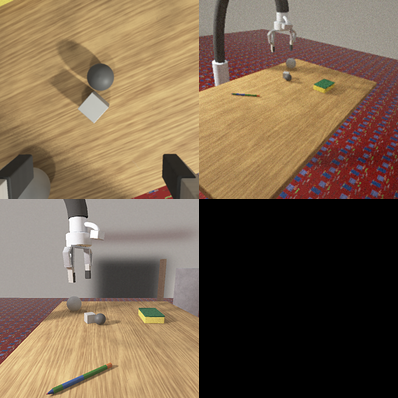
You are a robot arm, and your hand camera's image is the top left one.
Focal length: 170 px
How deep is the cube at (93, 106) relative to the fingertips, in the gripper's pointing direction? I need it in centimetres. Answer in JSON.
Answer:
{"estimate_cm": 12.0}
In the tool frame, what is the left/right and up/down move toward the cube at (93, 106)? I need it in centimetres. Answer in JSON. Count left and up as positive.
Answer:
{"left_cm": 1.4, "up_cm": 2.5}
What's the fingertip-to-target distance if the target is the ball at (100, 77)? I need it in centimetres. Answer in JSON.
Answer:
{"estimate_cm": 13.1}
